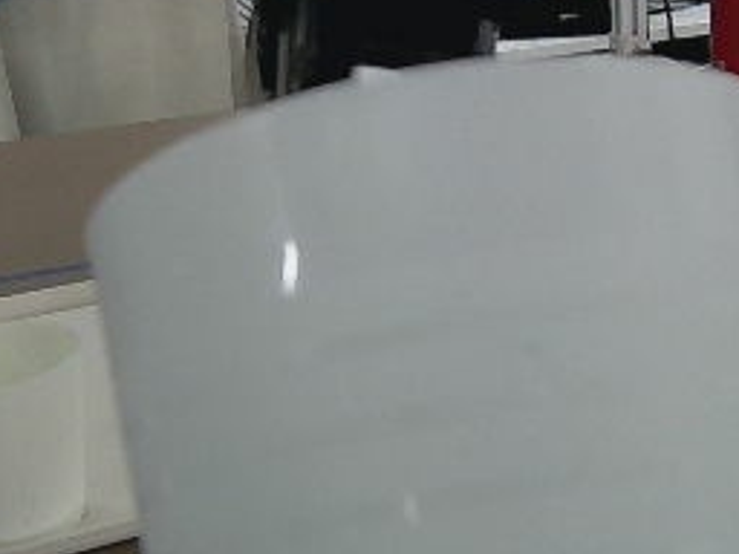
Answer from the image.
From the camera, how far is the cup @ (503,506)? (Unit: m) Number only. 0.13
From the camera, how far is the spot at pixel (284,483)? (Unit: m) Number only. 0.14
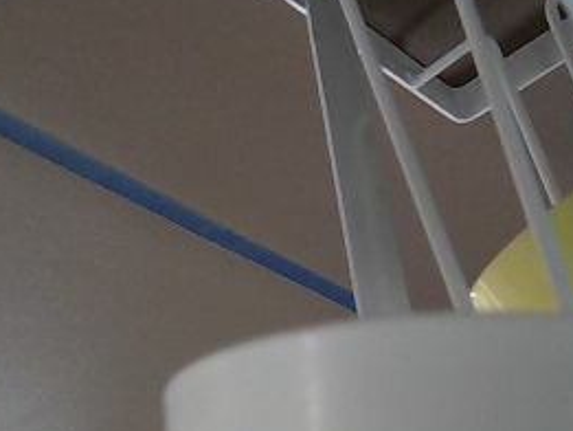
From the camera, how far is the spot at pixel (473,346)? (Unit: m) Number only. 0.09
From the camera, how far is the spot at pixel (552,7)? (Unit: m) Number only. 0.29
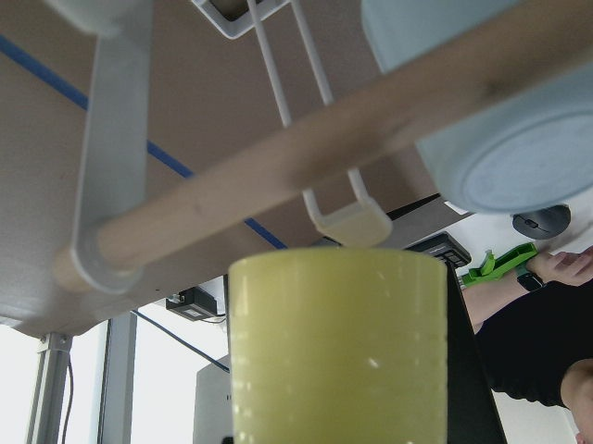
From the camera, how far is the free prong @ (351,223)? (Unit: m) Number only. 0.14
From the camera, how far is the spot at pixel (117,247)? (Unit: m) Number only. 0.10
